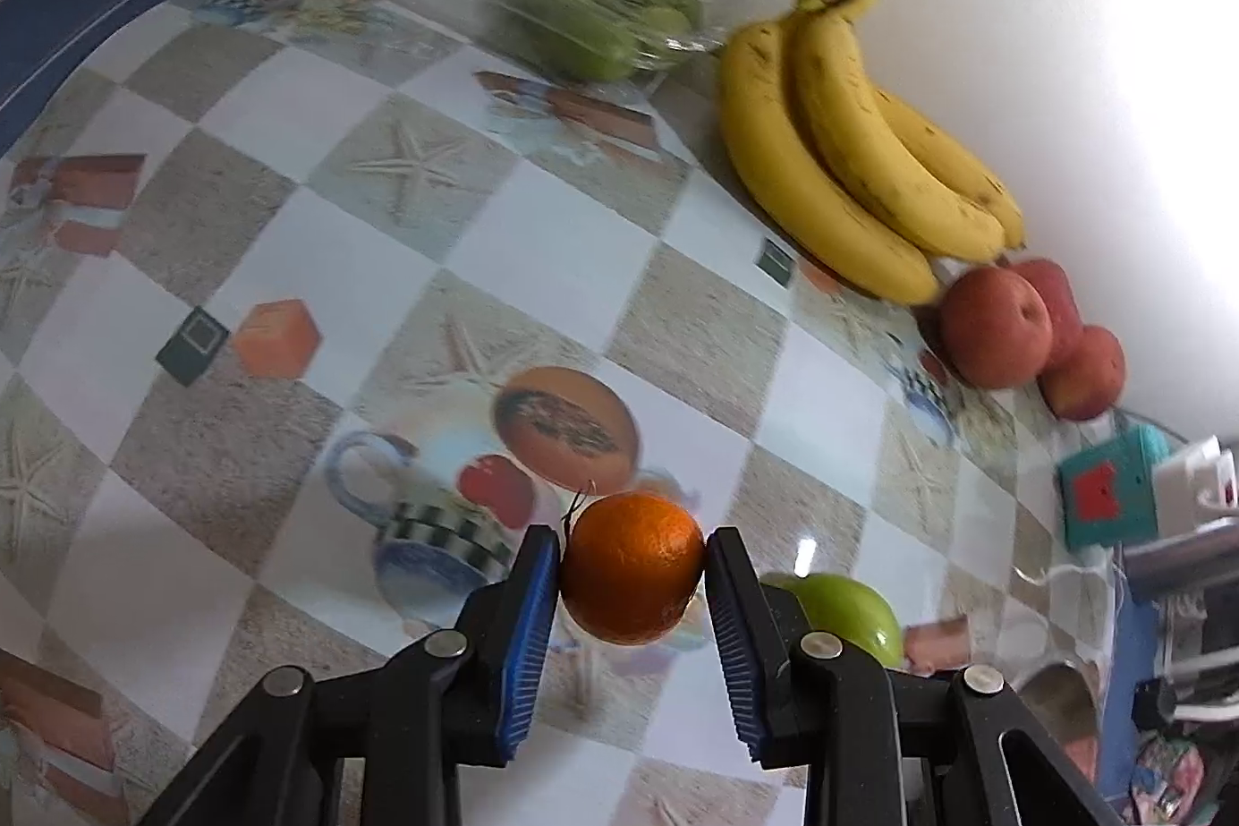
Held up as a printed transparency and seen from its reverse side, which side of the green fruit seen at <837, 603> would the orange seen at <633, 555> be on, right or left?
Right
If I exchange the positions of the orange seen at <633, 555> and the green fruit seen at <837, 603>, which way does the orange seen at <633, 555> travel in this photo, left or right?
Right
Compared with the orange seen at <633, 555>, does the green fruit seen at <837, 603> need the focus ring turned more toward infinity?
Yes
